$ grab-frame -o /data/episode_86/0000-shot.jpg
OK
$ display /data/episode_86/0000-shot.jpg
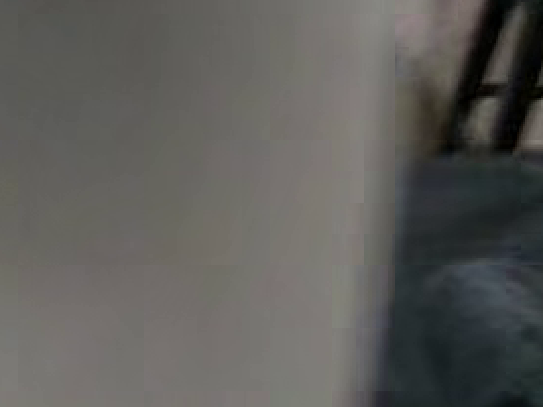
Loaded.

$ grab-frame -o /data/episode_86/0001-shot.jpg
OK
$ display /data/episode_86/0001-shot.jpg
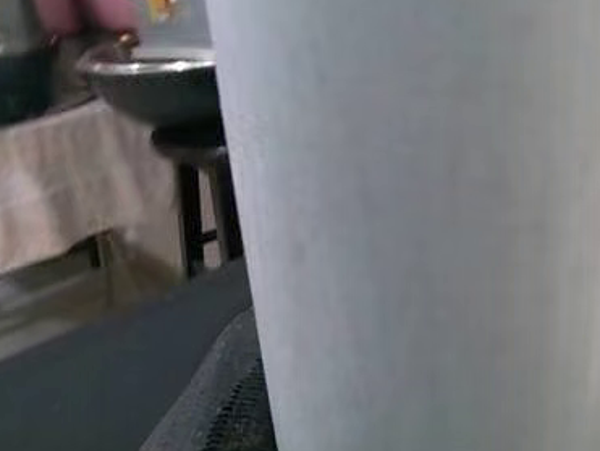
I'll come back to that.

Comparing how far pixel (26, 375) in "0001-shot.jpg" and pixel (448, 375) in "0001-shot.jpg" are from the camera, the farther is pixel (26, 375) in "0001-shot.jpg".
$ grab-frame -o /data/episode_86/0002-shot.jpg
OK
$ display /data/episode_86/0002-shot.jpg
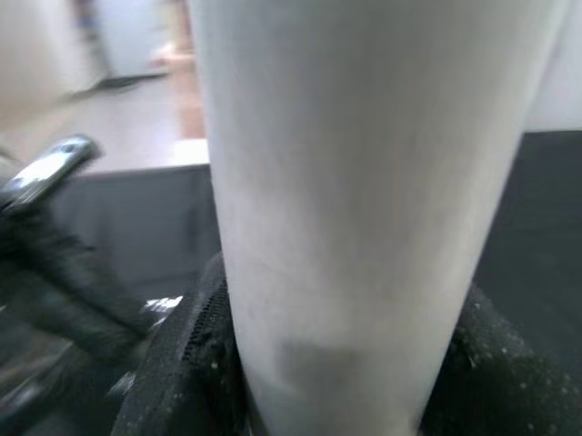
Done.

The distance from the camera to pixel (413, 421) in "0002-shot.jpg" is 6.3 cm.
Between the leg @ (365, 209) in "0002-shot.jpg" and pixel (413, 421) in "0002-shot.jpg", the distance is 4.2 cm.
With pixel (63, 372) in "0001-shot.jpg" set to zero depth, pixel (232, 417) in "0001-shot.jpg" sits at -32.9 cm.
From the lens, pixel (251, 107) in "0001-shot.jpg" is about 5.4 cm away.
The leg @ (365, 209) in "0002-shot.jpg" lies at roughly 4.6 cm from the camera.
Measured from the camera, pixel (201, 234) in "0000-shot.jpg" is 4.5 cm away.
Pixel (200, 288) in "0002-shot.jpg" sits 7.1 cm from the camera.
